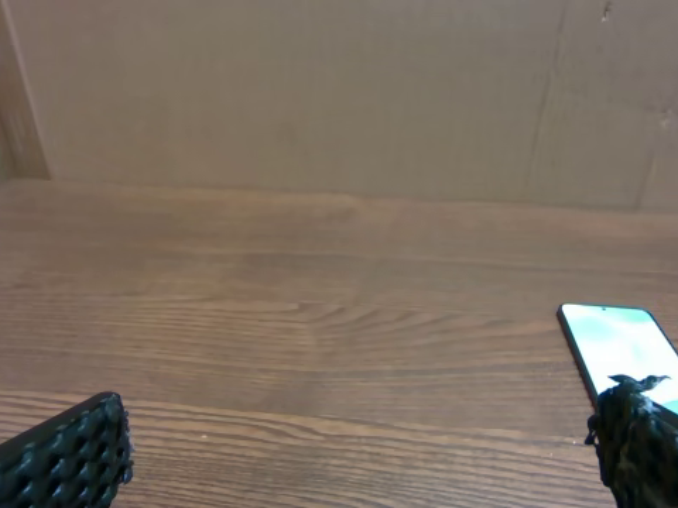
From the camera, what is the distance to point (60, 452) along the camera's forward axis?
0.071m

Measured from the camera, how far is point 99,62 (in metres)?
0.585

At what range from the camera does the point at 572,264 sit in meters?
0.470

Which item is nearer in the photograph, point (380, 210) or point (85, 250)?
point (85, 250)

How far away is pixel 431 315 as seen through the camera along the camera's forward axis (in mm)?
398

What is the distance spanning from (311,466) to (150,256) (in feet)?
1.009

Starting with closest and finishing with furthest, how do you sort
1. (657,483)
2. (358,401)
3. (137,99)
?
(657,483)
(358,401)
(137,99)

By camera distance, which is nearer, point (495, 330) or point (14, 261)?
point (495, 330)

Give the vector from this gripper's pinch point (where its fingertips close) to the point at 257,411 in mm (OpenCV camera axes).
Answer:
(-55, 71, 212)

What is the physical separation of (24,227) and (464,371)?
0.519 metres

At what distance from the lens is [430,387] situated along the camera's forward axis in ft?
1.068

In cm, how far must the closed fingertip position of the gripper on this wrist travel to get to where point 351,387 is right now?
23.9

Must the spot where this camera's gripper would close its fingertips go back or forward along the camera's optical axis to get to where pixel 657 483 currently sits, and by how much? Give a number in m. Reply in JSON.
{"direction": "back", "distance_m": 0.019}

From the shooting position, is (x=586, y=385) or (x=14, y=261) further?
(x=14, y=261)

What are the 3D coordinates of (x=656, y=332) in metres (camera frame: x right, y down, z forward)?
(0.256, 0.063, 0.361)

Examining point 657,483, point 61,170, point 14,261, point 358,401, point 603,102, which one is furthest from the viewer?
point 61,170

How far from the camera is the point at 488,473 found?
0.266m

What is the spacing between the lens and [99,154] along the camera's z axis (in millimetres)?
646

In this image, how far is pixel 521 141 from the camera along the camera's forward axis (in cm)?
56.8

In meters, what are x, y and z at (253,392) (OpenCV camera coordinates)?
(-0.059, 0.097, 0.321)

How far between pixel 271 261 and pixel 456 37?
0.332 m

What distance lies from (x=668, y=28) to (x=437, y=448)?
0.522 meters

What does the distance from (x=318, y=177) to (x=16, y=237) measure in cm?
36.2

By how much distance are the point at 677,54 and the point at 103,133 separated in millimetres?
715

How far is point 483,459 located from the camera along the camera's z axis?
0.899 feet

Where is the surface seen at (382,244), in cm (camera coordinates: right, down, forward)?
(4.8, -1.0, 50.8)

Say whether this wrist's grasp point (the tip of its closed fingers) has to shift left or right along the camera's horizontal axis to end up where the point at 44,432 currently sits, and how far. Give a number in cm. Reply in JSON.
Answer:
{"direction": "left", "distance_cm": 4.7}
